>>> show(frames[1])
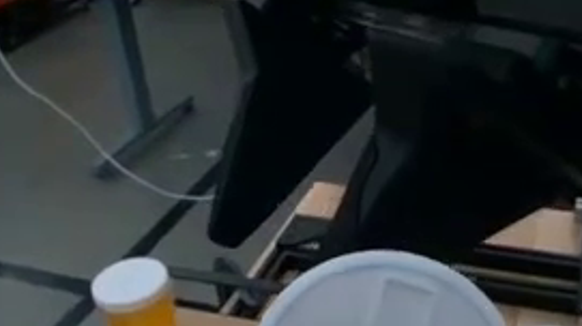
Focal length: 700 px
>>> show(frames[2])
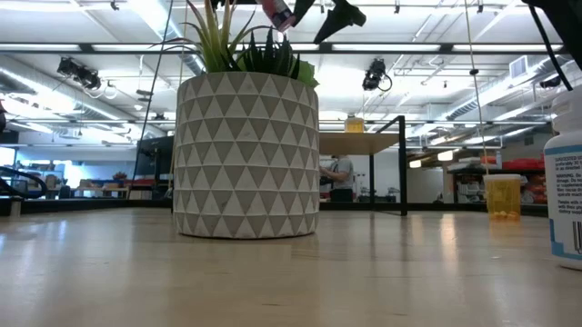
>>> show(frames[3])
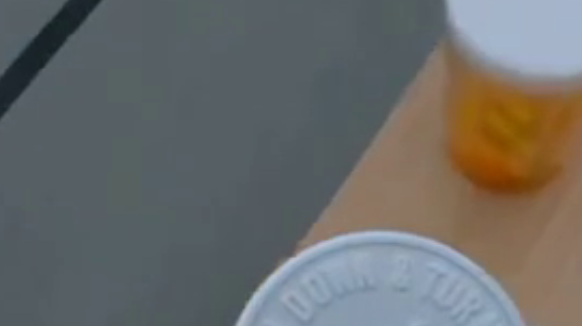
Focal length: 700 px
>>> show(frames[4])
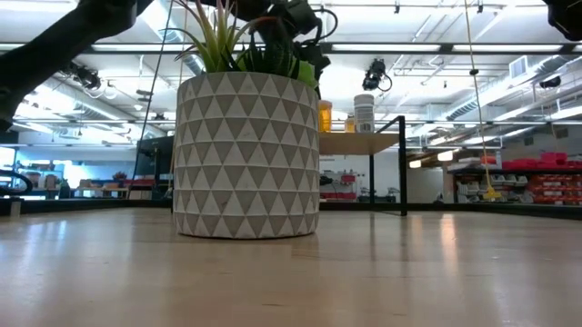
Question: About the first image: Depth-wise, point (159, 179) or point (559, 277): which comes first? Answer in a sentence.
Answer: Between point (159, 179) and point (559, 277), the one closer to the camera is point (559, 277).

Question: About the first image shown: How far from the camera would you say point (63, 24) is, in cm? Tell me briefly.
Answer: The range from the camera to point (63, 24) is 475 centimetres.

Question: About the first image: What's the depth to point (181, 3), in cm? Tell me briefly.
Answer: The camera is separated from point (181, 3) by 483 centimetres.

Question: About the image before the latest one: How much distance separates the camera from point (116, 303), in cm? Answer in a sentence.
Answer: The estimated depth of point (116, 303) from the camera is 127 centimetres.

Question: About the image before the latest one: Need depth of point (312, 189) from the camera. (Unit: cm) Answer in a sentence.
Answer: The distance between the camera and point (312, 189) comes out to 132 centimetres.

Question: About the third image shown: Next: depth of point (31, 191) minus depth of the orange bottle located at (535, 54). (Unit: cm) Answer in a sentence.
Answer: Subtracting the depth of the orange bottle located at (535, 54) from that of point (31, 191) gives 126 centimetres.

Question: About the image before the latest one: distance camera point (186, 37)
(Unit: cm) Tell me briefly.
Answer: The picture puts point (186, 37) at a depth of 153 centimetres.

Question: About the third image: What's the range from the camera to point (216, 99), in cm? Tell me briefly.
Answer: From the lens, point (216, 99) is about 144 centimetres away.

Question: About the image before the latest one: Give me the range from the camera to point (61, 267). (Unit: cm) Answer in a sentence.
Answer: Seen from the camera, point (61, 267) lies at a depth of 132 centimetres.

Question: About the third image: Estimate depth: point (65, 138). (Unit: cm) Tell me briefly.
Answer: Looking through the camera, point (65, 138) is about 146 centimetres away.

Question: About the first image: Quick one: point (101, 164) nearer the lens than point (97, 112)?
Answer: Yes

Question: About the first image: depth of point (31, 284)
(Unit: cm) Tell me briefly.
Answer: Looking through the camera, point (31, 284) is about 221 centimetres away.

